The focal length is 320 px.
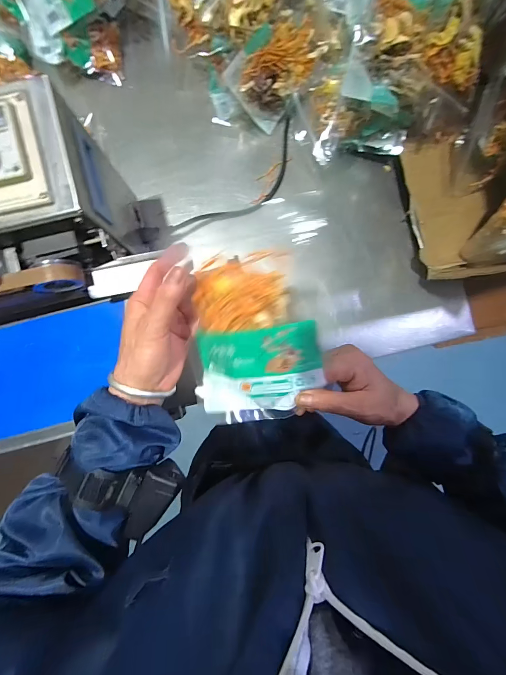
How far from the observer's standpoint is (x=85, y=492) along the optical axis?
0.266 meters

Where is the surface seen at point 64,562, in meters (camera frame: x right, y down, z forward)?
(-0.148, 0.176, 0.250)

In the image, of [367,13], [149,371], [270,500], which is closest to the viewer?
[270,500]

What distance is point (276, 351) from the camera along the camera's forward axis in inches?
10.64

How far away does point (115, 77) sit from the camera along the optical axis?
1.802 ft

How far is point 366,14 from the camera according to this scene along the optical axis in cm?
39.7

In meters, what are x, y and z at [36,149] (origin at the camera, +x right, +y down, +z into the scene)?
(-0.200, -0.174, 0.295)

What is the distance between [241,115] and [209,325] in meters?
0.468

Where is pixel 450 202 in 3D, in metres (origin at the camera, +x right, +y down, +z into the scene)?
(0.321, -0.219, 0.518)

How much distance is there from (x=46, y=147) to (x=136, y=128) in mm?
323

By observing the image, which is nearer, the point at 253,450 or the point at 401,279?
the point at 253,450

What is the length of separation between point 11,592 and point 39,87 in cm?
42.4

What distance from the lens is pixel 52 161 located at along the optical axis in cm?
29.5

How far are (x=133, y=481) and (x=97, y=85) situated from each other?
2.129 ft

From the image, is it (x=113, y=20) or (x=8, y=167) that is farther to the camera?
(x=113, y=20)

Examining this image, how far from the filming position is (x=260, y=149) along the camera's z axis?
22.20 inches

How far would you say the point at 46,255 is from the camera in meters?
0.328

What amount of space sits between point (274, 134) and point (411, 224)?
0.286m

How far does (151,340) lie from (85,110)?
1.734ft

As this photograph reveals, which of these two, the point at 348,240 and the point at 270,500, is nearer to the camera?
the point at 270,500

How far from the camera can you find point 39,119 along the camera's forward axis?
295 mm

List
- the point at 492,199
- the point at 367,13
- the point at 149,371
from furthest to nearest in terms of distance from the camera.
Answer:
the point at 492,199, the point at 367,13, the point at 149,371

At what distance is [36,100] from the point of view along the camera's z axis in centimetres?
29.3
